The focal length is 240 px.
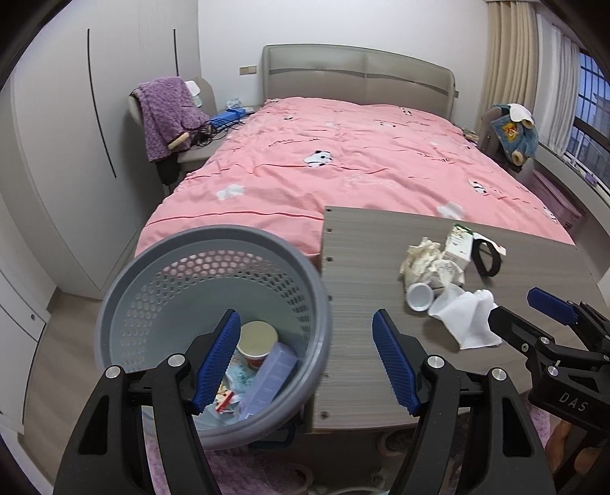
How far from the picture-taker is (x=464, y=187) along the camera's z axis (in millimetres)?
600

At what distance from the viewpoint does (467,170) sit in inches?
28.60

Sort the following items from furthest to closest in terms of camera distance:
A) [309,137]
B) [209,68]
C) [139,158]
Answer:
[209,68]
[139,158]
[309,137]

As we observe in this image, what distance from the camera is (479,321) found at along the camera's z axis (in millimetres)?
207

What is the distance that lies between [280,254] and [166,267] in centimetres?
16.7

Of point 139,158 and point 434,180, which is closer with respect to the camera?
point 434,180

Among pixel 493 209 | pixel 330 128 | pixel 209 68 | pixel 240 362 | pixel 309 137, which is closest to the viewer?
pixel 240 362

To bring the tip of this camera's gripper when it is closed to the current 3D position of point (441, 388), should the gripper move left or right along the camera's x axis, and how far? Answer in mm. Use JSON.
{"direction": "right", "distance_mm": 44}

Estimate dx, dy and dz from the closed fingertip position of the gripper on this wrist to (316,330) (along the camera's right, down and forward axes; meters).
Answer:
(0.009, 0.027, 0.069)

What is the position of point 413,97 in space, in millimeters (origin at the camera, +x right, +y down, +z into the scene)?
(1032, -1563, 1685)

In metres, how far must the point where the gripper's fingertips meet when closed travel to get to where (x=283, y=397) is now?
0.075

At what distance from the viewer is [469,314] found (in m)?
0.203

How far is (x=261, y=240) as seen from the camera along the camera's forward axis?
289 mm

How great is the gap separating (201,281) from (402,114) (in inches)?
77.50

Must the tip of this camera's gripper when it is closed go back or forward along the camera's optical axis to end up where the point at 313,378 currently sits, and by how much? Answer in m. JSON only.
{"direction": "forward", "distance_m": 0.041}

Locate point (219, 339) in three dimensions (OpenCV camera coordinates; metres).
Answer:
(-0.037, 0.033, 0.091)

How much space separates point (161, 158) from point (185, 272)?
1043 millimetres

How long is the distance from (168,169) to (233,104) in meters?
1.346

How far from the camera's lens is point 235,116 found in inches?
57.54

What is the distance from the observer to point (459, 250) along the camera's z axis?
268mm

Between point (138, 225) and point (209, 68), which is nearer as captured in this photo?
point (138, 225)

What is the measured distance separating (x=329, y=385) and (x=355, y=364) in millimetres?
32

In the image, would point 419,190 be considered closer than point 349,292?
No

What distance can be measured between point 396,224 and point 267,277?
21.3cm

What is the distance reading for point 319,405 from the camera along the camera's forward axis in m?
0.176

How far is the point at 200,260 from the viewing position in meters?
0.319

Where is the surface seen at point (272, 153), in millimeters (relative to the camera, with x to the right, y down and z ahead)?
(-116, -368, 746)
